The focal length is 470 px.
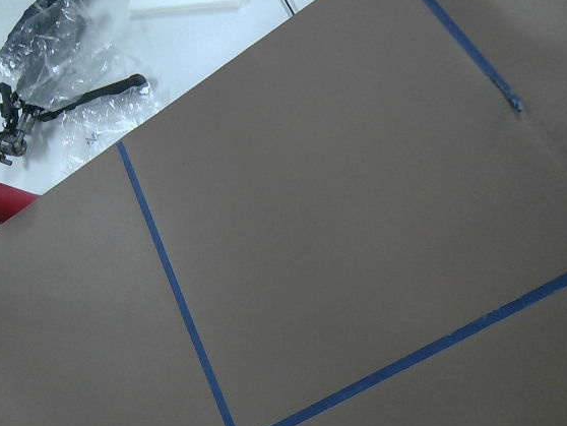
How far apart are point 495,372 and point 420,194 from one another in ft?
0.568

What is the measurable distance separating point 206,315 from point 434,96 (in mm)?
331

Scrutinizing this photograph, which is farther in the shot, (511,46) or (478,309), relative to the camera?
(511,46)

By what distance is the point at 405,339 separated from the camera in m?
0.436

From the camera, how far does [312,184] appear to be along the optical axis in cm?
50.4

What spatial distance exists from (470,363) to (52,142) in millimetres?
695

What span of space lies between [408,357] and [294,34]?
37.8 cm

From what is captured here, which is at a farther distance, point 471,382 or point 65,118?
point 65,118

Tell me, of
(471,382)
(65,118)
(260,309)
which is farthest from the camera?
(65,118)

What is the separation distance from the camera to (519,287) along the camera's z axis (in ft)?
1.353

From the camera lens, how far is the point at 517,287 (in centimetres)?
41.3

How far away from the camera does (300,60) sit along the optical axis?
0.544 metres

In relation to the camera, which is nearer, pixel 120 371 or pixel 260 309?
pixel 260 309

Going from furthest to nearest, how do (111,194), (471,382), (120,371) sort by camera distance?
(111,194) → (120,371) → (471,382)

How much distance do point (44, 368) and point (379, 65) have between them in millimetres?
529

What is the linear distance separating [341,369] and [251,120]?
29.1 cm

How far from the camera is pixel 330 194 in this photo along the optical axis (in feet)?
1.622

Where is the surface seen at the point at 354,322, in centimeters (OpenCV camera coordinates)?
(6.8, 10.6, 45.6)

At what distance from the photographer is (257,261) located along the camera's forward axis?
1.661 feet

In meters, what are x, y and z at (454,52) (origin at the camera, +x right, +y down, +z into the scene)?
(0.174, -0.164, 0.483)

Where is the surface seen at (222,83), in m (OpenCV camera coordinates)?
(-0.074, -0.156, 0.576)

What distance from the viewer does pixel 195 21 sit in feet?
2.451

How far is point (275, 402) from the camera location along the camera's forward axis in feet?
1.523
